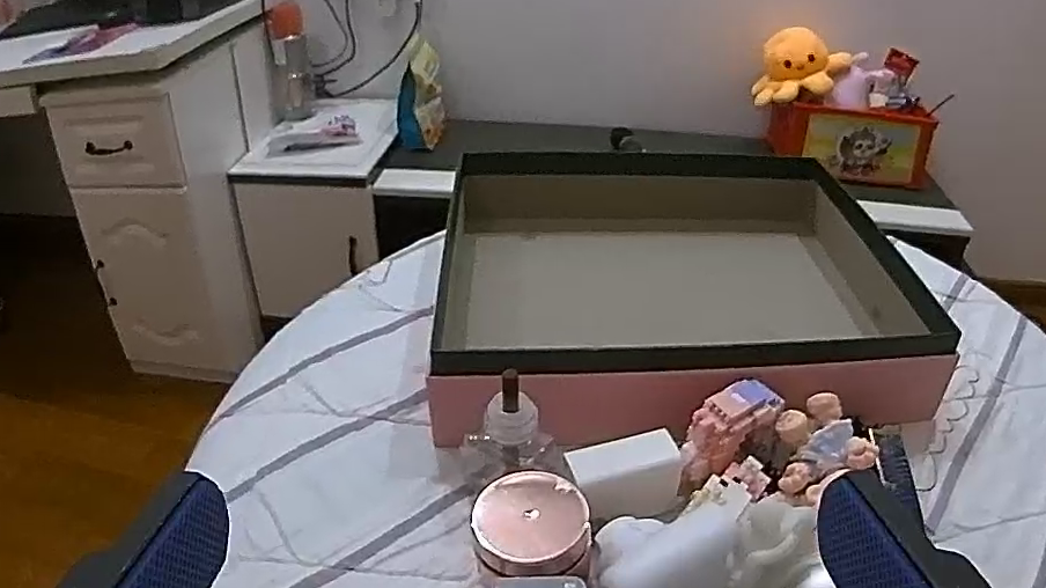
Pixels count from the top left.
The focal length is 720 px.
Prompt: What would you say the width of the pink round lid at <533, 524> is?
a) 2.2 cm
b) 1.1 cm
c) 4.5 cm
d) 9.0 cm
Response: c

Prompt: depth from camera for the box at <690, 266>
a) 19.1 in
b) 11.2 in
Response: a

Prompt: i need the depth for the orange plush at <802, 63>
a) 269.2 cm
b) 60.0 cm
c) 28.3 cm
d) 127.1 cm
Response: d

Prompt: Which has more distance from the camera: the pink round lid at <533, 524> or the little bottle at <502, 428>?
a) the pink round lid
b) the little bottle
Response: b

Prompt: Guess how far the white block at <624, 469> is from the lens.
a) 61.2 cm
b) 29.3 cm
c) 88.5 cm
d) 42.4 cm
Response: b

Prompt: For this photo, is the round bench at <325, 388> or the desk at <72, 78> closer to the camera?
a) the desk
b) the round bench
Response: b

